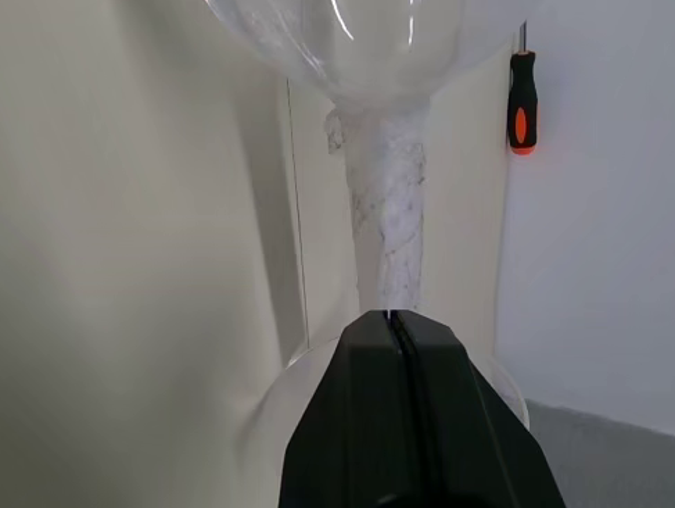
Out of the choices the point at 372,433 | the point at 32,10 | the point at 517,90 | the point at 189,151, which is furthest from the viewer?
the point at 517,90

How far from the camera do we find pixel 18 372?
0.106 meters

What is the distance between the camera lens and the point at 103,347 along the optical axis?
12.3 cm

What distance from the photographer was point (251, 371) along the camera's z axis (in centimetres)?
18.0

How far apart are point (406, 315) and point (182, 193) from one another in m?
0.076

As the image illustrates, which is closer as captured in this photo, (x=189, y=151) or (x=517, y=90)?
(x=189, y=151)

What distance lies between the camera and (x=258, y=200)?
17.2 cm

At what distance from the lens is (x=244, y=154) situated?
162 mm

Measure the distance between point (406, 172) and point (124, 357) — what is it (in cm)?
7.8

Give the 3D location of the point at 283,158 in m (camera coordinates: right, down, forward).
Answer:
(-0.017, -0.031, 0.180)

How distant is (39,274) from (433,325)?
0.254 ft

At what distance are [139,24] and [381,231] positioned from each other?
0.070 m

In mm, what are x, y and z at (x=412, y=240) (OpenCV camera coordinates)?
(15, -3, 113)

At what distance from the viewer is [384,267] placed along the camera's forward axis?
0.113 metres

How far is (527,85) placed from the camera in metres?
0.518

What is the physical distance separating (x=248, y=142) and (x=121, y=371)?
7.4 cm

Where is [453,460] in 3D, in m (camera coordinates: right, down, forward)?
(0.013, 0.023, 0.059)

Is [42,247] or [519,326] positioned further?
[519,326]

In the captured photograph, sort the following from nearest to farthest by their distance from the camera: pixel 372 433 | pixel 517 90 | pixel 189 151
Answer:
pixel 372 433, pixel 189 151, pixel 517 90

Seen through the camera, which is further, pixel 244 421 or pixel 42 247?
pixel 244 421

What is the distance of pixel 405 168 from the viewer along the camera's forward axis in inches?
4.46

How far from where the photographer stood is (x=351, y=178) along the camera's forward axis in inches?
4.75
